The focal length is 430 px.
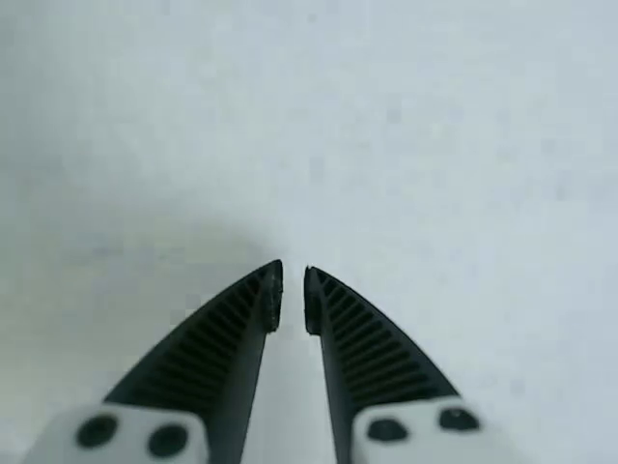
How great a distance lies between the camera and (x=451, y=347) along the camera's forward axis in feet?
0.549

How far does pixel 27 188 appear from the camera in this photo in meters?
0.148

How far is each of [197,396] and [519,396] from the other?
139 mm

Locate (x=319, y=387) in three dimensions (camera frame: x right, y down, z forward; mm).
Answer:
(0, 58, 164)

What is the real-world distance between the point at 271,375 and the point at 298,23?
12.5 cm

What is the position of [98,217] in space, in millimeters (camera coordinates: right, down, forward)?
(-76, -5, 151)

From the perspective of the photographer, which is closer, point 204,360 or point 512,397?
point 204,360

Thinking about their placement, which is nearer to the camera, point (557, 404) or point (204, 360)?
point (204, 360)

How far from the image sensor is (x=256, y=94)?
0.149m

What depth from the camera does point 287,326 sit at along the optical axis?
0.160m

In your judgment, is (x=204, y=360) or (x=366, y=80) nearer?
(x=204, y=360)

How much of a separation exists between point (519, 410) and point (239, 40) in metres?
0.174

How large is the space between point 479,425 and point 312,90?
0.115 meters

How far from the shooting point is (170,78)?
14.6 cm

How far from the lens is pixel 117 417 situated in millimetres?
76

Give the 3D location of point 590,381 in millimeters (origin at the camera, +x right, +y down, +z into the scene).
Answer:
(111, 61, 177)

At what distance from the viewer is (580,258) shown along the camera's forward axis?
0.169 meters

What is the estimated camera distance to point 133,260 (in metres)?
0.154

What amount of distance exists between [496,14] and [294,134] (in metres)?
0.082

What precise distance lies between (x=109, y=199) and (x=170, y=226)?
22 mm

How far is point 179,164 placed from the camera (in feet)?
0.492
